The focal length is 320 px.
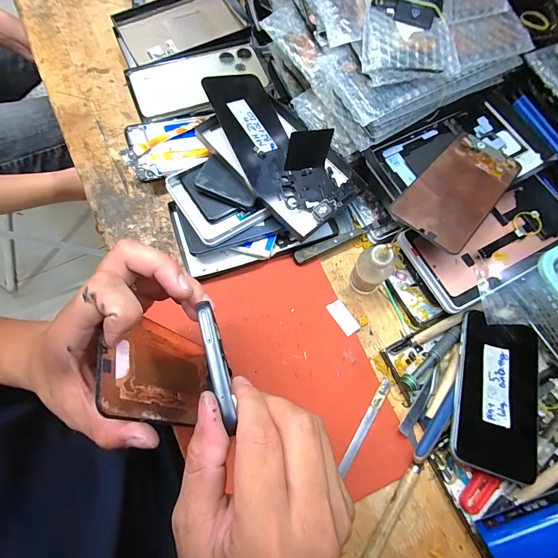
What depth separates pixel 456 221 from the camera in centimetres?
29.2

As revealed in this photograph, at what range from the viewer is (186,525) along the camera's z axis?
15.4 centimetres

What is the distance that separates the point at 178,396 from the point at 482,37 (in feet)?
1.380

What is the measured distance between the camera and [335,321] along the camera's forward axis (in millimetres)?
348

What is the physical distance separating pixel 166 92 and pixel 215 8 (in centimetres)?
17.3

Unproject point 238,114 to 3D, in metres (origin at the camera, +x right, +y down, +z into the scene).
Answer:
(-0.046, -0.184, 0.355)

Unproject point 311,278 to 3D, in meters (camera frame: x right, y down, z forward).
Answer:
(0.037, 0.000, 0.364)

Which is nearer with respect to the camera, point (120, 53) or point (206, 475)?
point (206, 475)

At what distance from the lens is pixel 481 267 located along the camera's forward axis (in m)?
0.327

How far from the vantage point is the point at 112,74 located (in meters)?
0.451

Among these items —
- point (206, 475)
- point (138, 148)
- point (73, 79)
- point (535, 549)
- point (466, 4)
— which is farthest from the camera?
point (73, 79)

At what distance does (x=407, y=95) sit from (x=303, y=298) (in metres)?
0.219

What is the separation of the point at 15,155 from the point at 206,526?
0.761 m

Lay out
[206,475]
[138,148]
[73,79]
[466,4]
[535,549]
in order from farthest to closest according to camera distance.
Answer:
[73,79]
[138,148]
[466,4]
[535,549]
[206,475]

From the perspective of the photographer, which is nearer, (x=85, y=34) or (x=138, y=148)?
(x=138, y=148)

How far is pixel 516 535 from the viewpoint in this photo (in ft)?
0.857

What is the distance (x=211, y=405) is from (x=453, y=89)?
35.8 centimetres

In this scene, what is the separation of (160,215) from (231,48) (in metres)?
0.250

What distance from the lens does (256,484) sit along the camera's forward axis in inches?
5.53

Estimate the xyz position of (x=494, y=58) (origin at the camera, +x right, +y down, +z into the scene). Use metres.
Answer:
(0.202, -0.208, 0.299)

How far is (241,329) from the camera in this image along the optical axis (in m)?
0.343

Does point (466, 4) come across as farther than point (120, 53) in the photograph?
No

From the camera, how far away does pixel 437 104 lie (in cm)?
32.2
